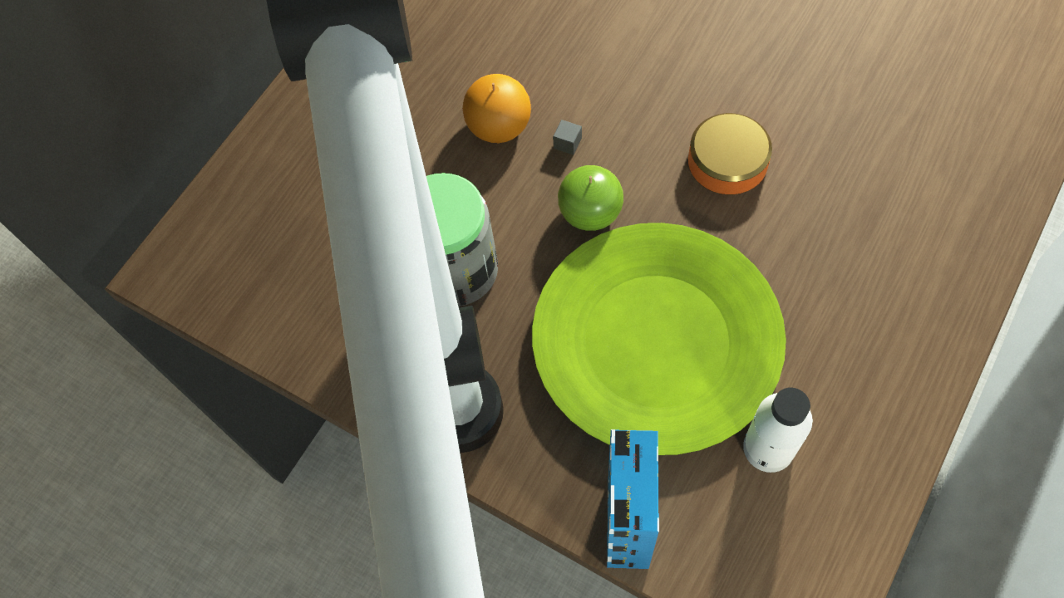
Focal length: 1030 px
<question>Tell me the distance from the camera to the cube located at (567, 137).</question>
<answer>The depth is 1106 millimeters.</answer>
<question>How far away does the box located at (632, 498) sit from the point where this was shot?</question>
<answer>Roughly 804 millimeters from the viewpoint.</answer>
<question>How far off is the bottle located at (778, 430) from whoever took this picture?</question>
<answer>Its depth is about 878 millimeters.</answer>
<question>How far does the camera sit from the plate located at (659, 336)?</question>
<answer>The plate located at (659, 336) sits about 1025 millimeters away.</answer>
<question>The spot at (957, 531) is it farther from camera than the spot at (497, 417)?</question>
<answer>yes</answer>
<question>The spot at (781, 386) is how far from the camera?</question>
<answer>Maybe 1000 millimeters.</answer>
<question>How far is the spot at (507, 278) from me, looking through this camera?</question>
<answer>I'd estimate 1065 millimeters.</answer>
